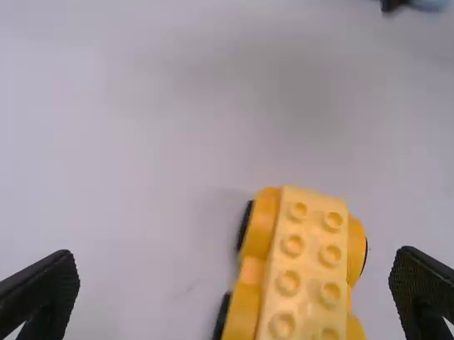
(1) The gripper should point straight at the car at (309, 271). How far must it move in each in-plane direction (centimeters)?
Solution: 3.0cm to the right, 3.0cm down
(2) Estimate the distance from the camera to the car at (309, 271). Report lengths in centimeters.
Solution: about 13.1cm
